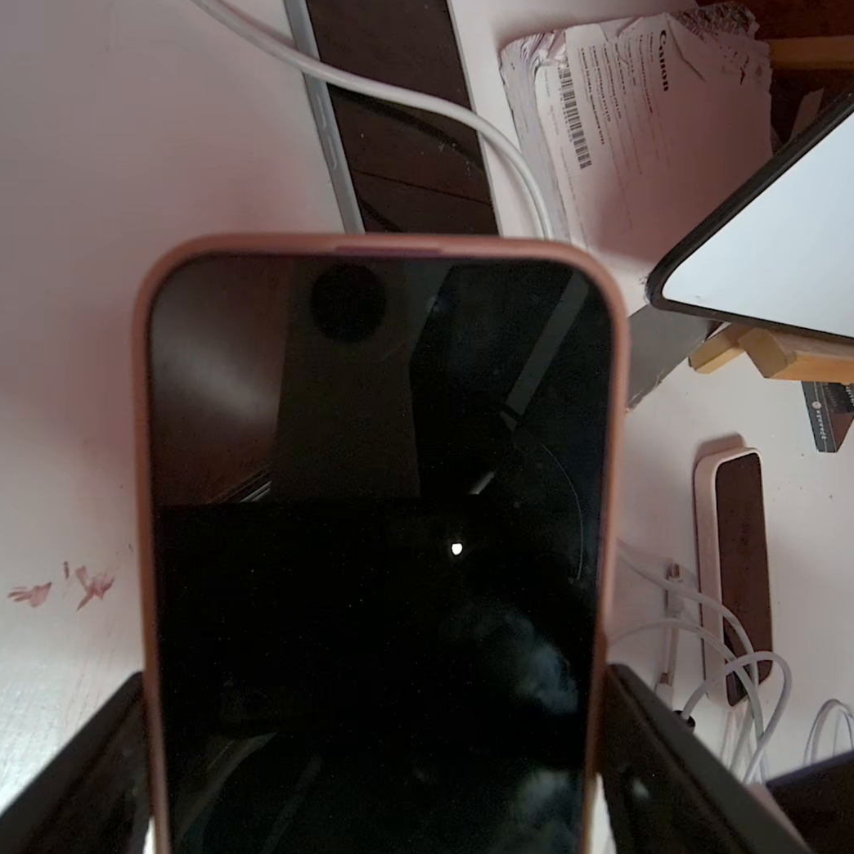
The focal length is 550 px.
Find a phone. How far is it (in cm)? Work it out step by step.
Position in the image: (381, 390)
Opposite edges: (140, 555), (607, 555)
Apparent size = 607 - 140 = 467 px
Real size ~ 6.9 cm
Distance = focal length * real size / apparent size = 550 * 6.9 / 467 = 8.1 cm
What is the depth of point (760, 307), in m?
0.280
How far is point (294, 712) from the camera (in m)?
0.084
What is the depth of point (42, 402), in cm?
15.0
